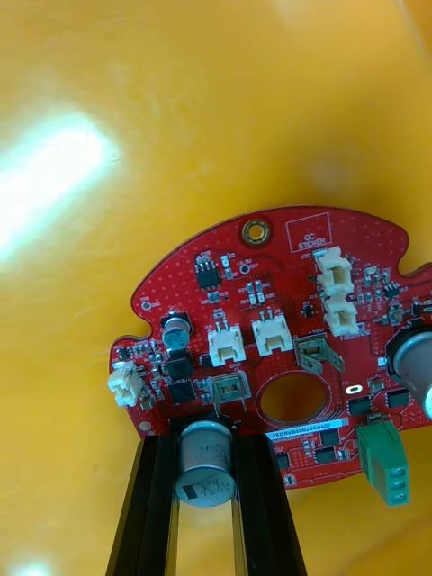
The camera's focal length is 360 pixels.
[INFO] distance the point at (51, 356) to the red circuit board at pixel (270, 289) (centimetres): 6.9
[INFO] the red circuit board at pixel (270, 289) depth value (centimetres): 9.0
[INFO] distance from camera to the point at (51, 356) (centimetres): 10.7
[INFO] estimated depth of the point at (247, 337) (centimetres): 9.5
